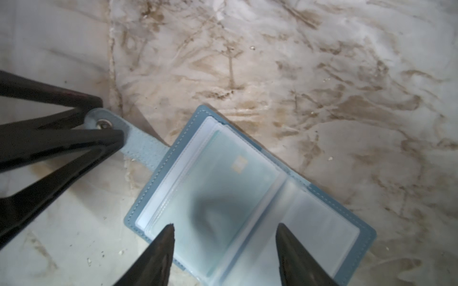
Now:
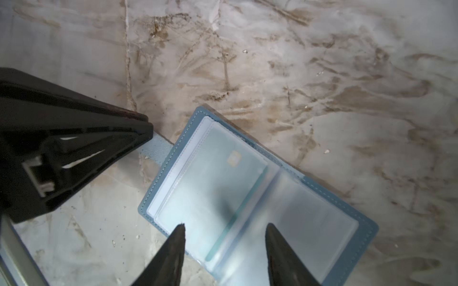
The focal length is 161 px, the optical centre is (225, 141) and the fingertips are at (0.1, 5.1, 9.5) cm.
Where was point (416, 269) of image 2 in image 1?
[402, 269]
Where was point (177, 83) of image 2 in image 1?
[174, 75]
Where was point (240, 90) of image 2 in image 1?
[245, 89]
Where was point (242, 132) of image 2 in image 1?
[247, 136]
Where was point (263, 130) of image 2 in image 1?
[269, 134]
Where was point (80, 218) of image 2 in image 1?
[42, 233]
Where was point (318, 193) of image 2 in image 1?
[324, 201]
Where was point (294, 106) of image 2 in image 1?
[301, 111]
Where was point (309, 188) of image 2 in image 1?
[316, 196]
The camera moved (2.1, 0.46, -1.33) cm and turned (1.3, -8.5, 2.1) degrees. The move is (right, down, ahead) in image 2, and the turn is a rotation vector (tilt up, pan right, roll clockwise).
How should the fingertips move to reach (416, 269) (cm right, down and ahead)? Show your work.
In image 1: (402, 269)
Lens distortion: small
Corrected for the turn = (402, 269) rotated by (-1.3, 8.5, -2.1) degrees = (477, 295)
Disparity in x = 477 - 416 = 61 px
Pixels from centre = 477 - 225 = 252 px
Depth = (focal length × move right - pixels from centre × move ahead) / disparity = (161 × 2.1 - 252 × (-1.33)) / 61 = (338.1 - (-335.16)) / 61 = 673.26 / 61 = 11.0 cm
Right of the camera ≈ 13.1 cm
Down from the camera ≈ 8.2 cm
From the fingertips = (right, down, depth) - fingertips = (13.1, 8.2, 11.0) - (0.1, 5.1, 9.5) = (13.0, 3.1, 1.5) cm
Between the fingers? no
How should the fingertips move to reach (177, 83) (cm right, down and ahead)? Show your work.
In image 1: (174, 75)
Lens distortion: small
Corrected for the turn = (174, 75) rotated by (-1.3, 8.5, -2.1) degrees = (197, 83)
Disparity in x = 197 - 177 = 20 px
Pixels from centre = 197 - 225 = -28 px
Depth = (focal length × move right - pixels from centre × move ahead) / disparity = (161 × 2.1 - (-28) × (-1.33)) / 20 = (338.1 - 37.24) / 20 = 300.86 / 20 = 15.0 cm
Right of the camera ≈ -4.5 cm
Down from the camera ≈ -5.1 cm
From the fingertips = (right, down, depth) - fingertips = (-4.5, -5.1, 15.0) - (0.1, 5.1, 9.5) = (-4.6, -10.2, 5.5) cm
Between the fingers? no
